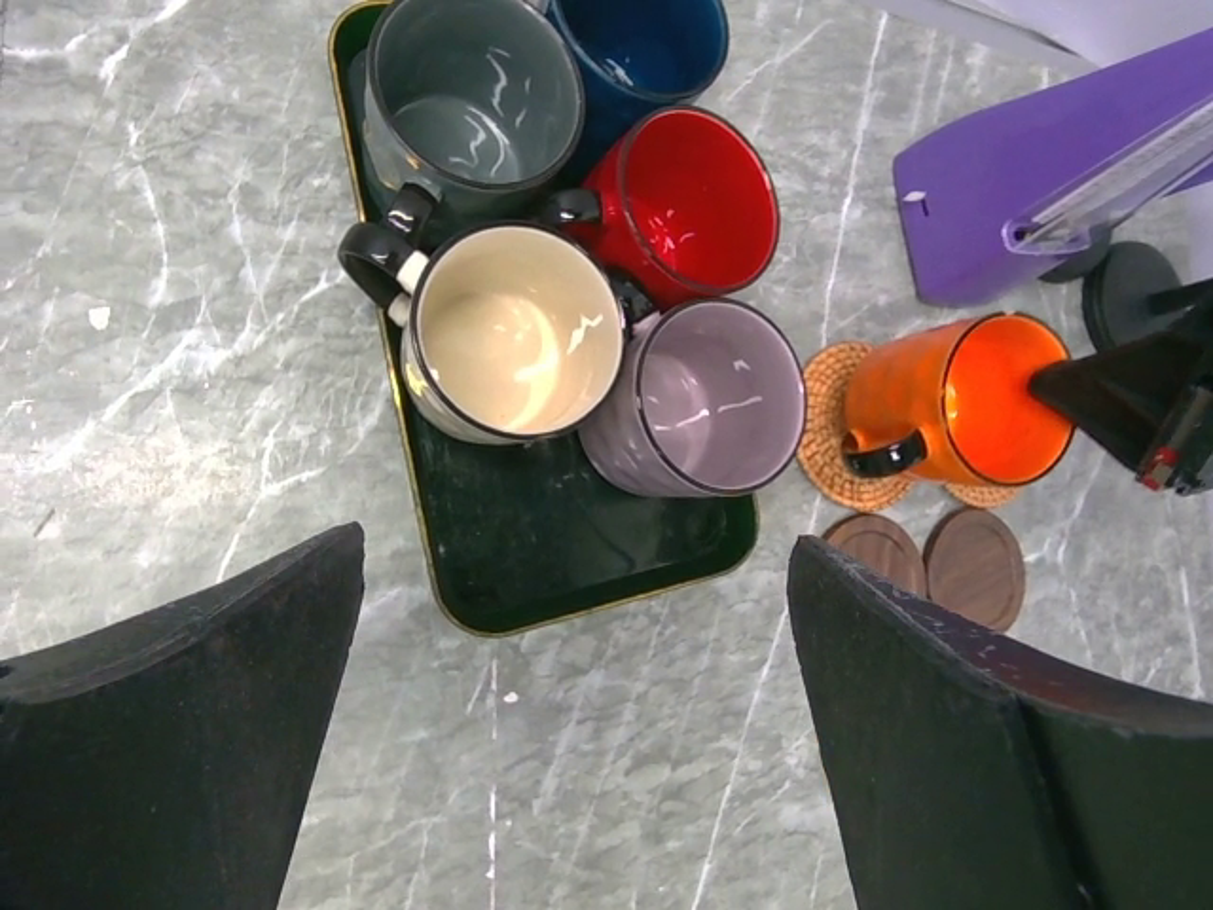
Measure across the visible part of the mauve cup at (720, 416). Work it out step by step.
True size ≈ 9.1 cm
Opposite edges: (623, 363), (791, 456)
Apparent size = √((791 - 623)² + (456 - 363)²) = 192 px
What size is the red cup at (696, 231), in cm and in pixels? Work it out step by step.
True size ≈ 8.7 cm
Opposite edges: (613, 148), (748, 284)
Apparent size = √((748 - 613)² + (284 - 148)²) = 192 px
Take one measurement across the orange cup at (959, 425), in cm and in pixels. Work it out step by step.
True size ≈ 7.8 cm
Opposite edges: (959, 323), (959, 482)
Apparent size = 482 - 323 = 159 px
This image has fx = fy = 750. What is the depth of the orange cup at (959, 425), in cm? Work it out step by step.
Distance from the camera = focal length × true size / apparent size = 750 × 7.8 / 159 = 36.8 cm
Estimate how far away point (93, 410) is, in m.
0.32
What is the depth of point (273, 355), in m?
0.35
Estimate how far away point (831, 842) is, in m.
0.44
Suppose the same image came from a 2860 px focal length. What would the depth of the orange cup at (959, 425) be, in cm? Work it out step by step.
Distance from the camera = focal length × true size / apparent size = 2860 × 7.8 / 159 = 140.3 cm
